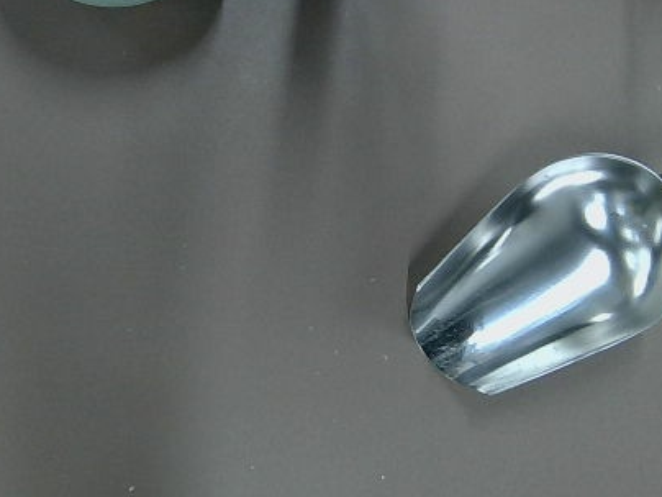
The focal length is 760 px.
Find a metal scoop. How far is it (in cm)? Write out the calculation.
Pixel: (579, 261)
Endpoints: (578, 156), (651, 325)
Size in the image = √((651 - 578)² + (325 - 156)²) = 184 px
Physical size ≈ 9.4 cm
Depth = focal length · physical size / size in the image = 760 · 9.4 / 184 = 38.8 cm
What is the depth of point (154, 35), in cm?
43.4
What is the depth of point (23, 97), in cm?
42.5
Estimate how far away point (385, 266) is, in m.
0.422
